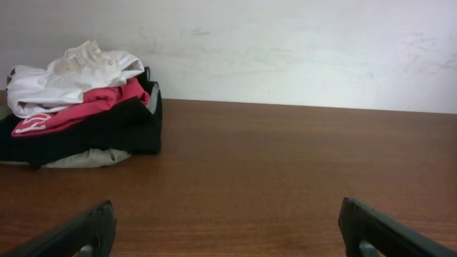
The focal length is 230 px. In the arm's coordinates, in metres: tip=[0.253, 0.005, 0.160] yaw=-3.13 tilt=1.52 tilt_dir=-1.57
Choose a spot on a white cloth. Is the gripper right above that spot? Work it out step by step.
White cloth: pixel (45, 90)
Where the gripper would land: below the picture
Gap right in the picture ~ -0.306 m
Gap up in the picture ~ 0.306 m
Picture right, in the arm's axes = (cos(yaw), sin(yaw)) = (cos(-3.13), sin(-3.13)) = (-1.000, -0.012)
Picture up, in the arm's axes = (-sin(yaw), cos(yaw)) = (0.012, -1.000)
Move = gap right * picture right + gap up * picture up = -0.306 * (-1.000, -0.012) + 0.306 * (0.012, -1.000) = (0.310, -0.302) m
Target = tip + move = (0.253, 0.005) + (0.310, -0.302) = (0.563, -0.297) m
Distance to move = sqrt(0.310**2 + (-0.302)**2) = 0.433 m
Lined up (within 0.02 m)? 0.433 >= 0.02, so no
